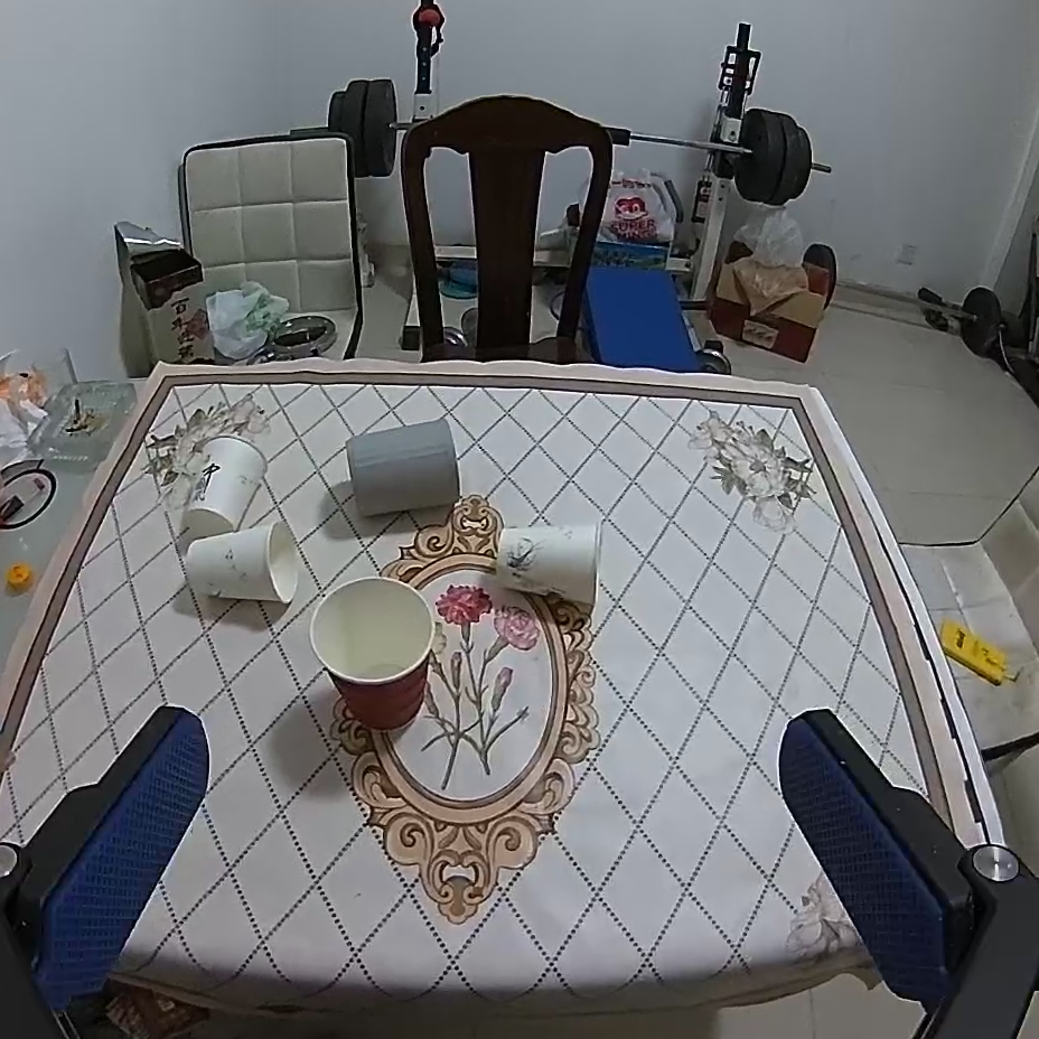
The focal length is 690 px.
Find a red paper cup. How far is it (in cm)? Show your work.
Position in the image: (370, 627)
Endpoints: (311, 643), (428, 660)
Apparent size = sqrt((428 - 311)**2 + (660 - 643)**2) = 118 px
True size ~ 8.4 cm
Distance = focal length * true size / apparent size = 690 * 8.4 / 118 = 49.1 cm
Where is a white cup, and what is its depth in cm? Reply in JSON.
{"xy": [258, 561], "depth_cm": 55.5}
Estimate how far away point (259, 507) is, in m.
0.68
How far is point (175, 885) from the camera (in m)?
0.42
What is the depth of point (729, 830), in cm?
46.7
